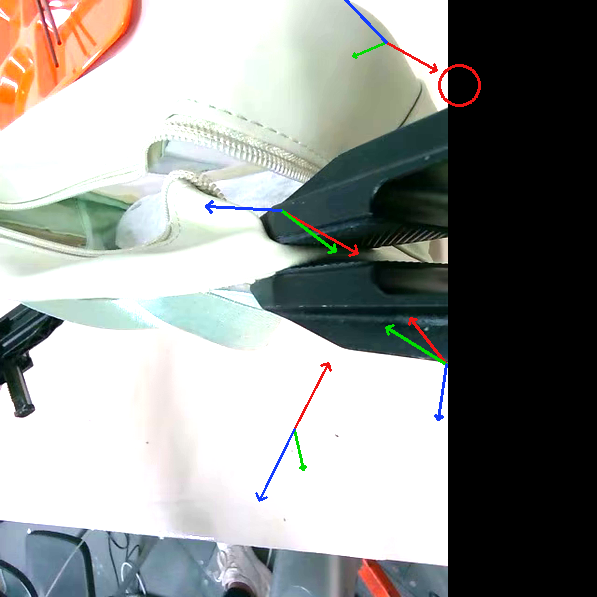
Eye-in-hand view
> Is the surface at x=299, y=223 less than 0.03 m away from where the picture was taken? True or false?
False
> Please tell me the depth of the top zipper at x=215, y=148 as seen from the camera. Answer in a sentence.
Seen from the camera, the top zipper at x=215, y=148 lies at a depth of 0.091 m.
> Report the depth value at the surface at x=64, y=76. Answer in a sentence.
The photo places the surface at x=64, y=76 at a depth of 0.428 m.
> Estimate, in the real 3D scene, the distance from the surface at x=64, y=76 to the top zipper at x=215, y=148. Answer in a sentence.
The distance separating the surface at x=64, y=76 and the top zipper at x=215, y=148 is roughly 0.448 m.
